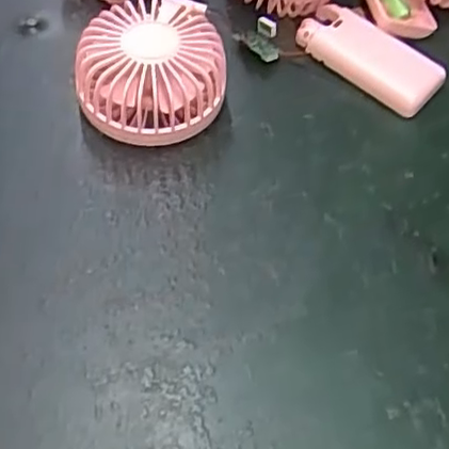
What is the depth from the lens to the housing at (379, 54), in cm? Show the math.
Edge pixels: (305, 18), (430, 98)
Actual span parallel to the image plane ≈ 9.3 cm
Span in the image = √((430 − 305)² + (98 − 18)²) = 148 px
Focal length ≈ 700 px
Depth = focal length × actual span ÷ span in the image = 700 × 9.3 ÷ 148 = 44.0 cm
